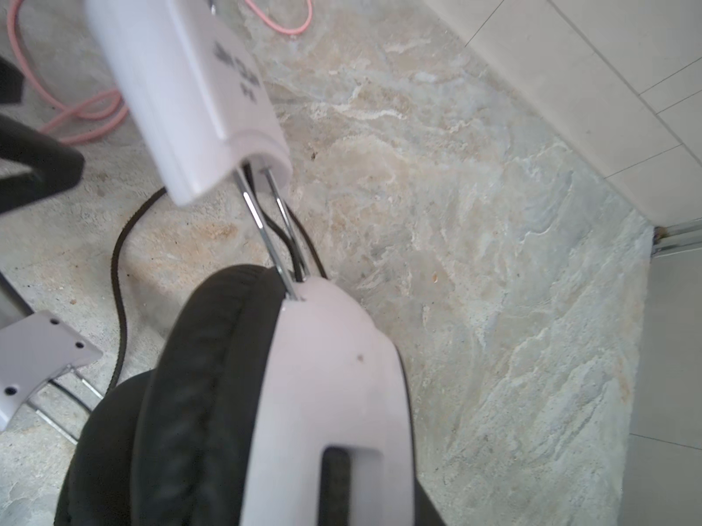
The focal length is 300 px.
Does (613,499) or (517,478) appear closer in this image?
(517,478)

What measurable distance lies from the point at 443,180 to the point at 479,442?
0.274 m

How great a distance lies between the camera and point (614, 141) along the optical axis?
1.682ft

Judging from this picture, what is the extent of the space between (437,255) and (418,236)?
1.16 inches

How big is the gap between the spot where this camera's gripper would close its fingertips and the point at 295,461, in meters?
0.041

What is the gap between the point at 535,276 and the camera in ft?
1.344

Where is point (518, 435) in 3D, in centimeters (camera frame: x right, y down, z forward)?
(18.2, 18.0, 34.4)

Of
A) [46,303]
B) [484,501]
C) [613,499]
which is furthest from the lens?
[613,499]

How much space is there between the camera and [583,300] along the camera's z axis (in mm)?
440

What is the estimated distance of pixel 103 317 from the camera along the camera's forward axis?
0.197 metres

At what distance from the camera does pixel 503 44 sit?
1.523 feet

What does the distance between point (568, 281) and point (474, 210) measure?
0.551 ft

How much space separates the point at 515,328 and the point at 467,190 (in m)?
0.165

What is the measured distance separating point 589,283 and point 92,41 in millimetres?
617

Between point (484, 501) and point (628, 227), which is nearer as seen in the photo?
point (484, 501)

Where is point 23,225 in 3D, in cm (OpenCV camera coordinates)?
(-23.8, -2.7, 18.8)

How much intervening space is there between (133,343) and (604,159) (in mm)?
683

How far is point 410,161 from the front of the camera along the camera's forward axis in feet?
1.181

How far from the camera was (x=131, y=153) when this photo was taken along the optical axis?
9.06 inches

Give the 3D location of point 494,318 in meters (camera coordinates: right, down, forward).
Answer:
(0.162, 0.062, 0.364)

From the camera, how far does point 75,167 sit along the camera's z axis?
0.103 metres

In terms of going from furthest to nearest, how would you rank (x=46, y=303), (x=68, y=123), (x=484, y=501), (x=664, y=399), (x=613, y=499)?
(x=664, y=399), (x=613, y=499), (x=484, y=501), (x=68, y=123), (x=46, y=303)

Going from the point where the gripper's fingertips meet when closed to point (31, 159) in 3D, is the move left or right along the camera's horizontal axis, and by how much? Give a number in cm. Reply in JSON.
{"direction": "left", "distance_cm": 9.5}

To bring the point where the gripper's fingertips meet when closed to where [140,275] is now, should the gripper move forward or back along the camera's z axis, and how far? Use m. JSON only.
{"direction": "forward", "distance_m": 0.124}

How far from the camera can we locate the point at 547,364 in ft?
1.267

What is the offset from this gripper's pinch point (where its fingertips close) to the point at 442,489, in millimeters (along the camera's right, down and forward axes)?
(100, 150, 199)

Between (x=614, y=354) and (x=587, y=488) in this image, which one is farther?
(x=614, y=354)
